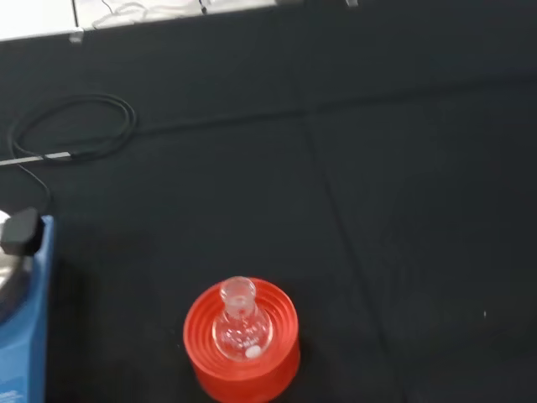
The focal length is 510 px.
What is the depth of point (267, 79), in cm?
76.8
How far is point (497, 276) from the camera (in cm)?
49.7
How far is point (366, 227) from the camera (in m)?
0.551
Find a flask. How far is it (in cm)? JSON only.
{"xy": [240, 326], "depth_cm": 40.6}
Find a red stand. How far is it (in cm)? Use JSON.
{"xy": [247, 382], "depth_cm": 39.2}
